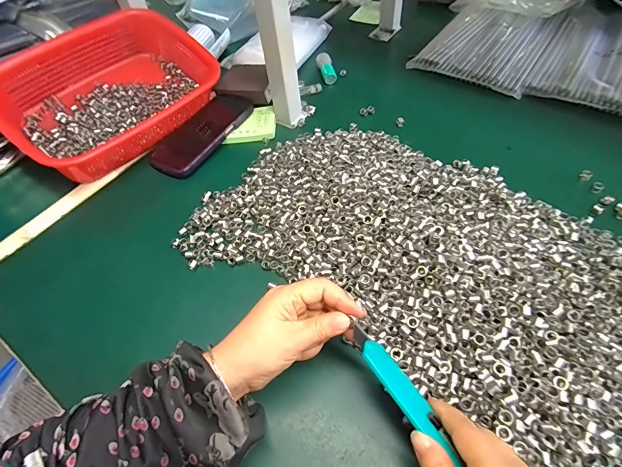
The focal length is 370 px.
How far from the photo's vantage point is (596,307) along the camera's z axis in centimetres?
32.6

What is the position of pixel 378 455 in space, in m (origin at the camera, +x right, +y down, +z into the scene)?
(0.053, 0.175, 0.288)

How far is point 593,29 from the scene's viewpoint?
624mm

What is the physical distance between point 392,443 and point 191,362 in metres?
0.172

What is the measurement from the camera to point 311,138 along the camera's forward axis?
51.8cm

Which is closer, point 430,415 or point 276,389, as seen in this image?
point 430,415

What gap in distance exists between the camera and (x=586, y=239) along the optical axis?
0.390m

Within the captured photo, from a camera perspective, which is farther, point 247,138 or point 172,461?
point 247,138

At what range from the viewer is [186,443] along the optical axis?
0.832ft

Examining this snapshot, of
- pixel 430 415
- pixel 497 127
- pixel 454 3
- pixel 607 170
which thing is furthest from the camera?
pixel 454 3

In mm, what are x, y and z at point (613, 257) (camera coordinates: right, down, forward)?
(300, 24, 365)

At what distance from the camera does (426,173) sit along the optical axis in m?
0.452

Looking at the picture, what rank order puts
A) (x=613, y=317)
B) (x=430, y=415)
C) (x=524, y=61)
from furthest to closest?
(x=524, y=61), (x=613, y=317), (x=430, y=415)

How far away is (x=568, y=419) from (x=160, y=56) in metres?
0.728

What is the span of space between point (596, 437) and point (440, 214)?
0.230m

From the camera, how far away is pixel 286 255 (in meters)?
0.404

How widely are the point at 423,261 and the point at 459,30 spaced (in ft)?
1.692

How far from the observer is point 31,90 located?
0.533 m

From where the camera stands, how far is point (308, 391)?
0.329 m

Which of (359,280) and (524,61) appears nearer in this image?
(359,280)

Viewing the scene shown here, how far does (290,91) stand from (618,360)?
0.466m

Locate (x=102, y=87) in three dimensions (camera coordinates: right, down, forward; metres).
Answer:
(-0.326, -0.229, 0.572)

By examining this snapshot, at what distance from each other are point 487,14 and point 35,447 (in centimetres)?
86.9
